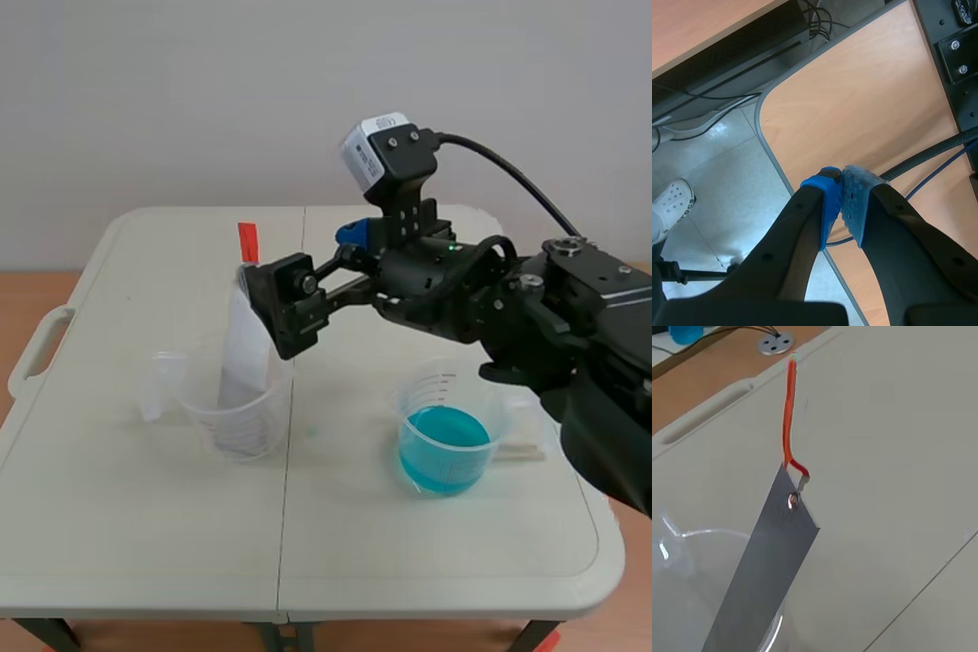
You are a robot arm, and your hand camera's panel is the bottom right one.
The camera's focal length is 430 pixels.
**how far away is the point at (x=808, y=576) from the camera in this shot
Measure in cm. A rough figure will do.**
29 centimetres

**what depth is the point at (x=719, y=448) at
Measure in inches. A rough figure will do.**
15 inches

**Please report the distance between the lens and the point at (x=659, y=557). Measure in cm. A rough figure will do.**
23 centimetres

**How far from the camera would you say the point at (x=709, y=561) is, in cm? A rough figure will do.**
23 centimetres

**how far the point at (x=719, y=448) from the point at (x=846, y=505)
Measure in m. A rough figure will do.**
0.13 metres

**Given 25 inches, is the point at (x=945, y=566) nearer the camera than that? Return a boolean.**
true

